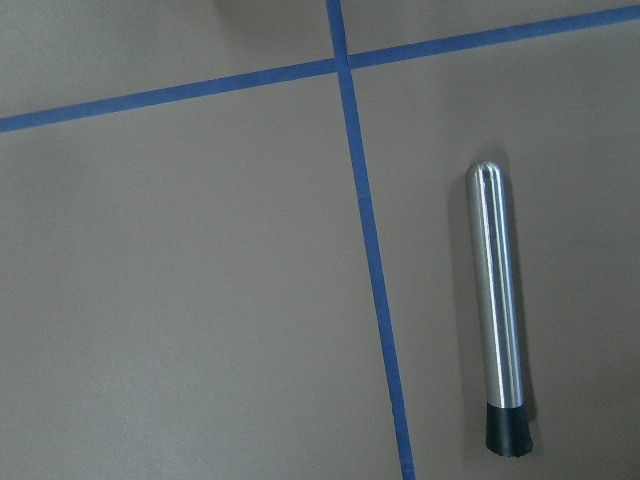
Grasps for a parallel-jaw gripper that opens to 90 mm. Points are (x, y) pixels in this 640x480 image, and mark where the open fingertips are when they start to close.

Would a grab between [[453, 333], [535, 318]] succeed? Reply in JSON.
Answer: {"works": true}

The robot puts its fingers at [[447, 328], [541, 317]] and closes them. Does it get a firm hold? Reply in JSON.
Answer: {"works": true}

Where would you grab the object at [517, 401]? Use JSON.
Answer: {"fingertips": [[461, 313], [525, 303]]}

